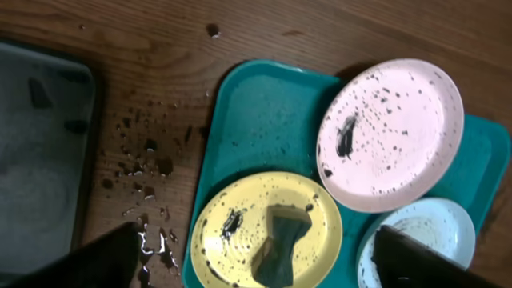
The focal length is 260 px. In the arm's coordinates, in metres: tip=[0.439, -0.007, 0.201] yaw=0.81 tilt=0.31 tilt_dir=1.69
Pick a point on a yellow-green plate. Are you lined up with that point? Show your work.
Yellow-green plate: pixel (266, 189)
Spot straight below the gripper: (219, 137)
Error right in the image ≈ 0.055 m
Error up in the image ≈ -0.066 m
Image right, in the arm's axes = (cos(yaw), sin(yaw)) = (cos(0.81), sin(0.81)) = (0.689, 0.724)
Image up, in the arm's axes = (-sin(yaw), cos(yaw)) = (-0.724, 0.689)
Move = error right × image right + error up × image up = 0.055 × (0.689, 0.724) + (-0.066) × (-0.724, 0.689) = (0.086, -0.006) m
New position = tip + move = (0.439, -0.007) + (0.086, -0.006) = (0.525, -0.013) m
Distance to move = √(0.086² + (-0.006)²) = 0.086 m
Lined up (within 0.02 m)? 0.086 ≥ 0.02, so no
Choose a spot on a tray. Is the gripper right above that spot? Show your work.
Tray: pixel (276, 96)
Spot straight below the gripper: (219, 137)
Error right in the image ≈ 0.065 m
Error up in the image ≈ 0.044 m
Image right, in the arm's axes = (cos(yaw), sin(yaw)) = (cos(0.81), sin(0.81)) = (0.689, 0.724)
Image up, in the arm's axes = (-sin(yaw), cos(yaw)) = (-0.724, 0.689)
Move = error right × image right + error up × image up = 0.065 × (0.689, 0.724) + 0.044 × (-0.724, 0.689) = (0.013, 0.077) m
New position = tip + move = (0.439, -0.007) + (0.013, 0.077) = (0.452, 0.070) m
Distance to move = √(0.013² + 0.077²) = 0.078 m
Lined up (within 0.02 m)? 0.078 ≥ 0.02, so no
